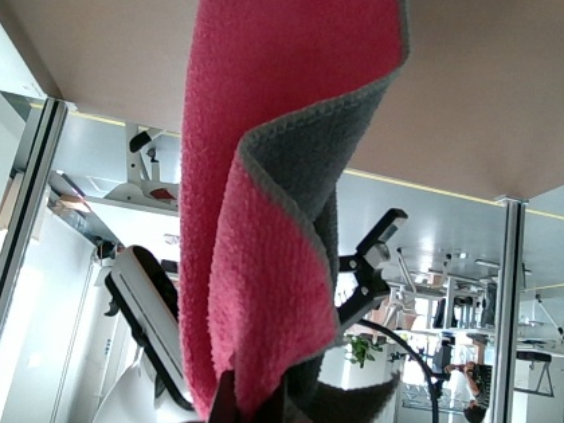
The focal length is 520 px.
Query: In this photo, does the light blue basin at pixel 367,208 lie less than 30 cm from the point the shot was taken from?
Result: Not in this picture
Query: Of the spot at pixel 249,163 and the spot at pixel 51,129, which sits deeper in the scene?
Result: The spot at pixel 51,129
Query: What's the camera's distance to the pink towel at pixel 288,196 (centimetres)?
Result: 15.8 cm
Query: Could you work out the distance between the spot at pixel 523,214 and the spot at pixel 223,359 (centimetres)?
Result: 133.3 cm
